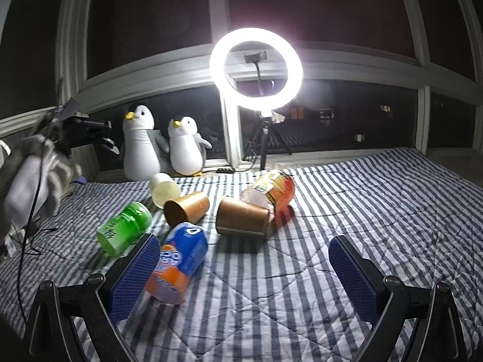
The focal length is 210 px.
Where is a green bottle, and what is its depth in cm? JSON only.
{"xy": [115, 235], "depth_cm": 31.9}
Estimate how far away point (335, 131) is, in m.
0.771
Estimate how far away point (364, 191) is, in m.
0.473
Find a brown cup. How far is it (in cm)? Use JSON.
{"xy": [189, 208], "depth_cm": 38.8}
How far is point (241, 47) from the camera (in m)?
0.584
